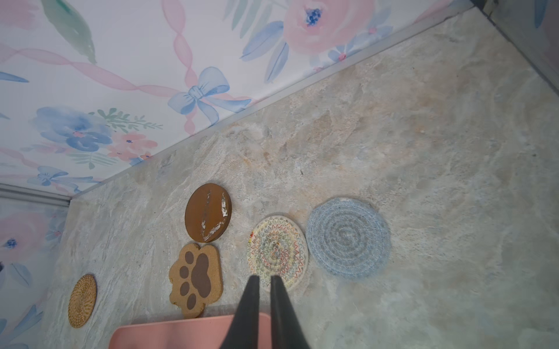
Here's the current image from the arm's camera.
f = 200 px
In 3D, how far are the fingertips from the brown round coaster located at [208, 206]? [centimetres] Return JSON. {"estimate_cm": 32.7}
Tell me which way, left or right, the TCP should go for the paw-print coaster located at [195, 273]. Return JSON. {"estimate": "left"}
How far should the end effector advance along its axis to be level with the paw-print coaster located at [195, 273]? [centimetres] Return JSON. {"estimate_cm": 18.9}
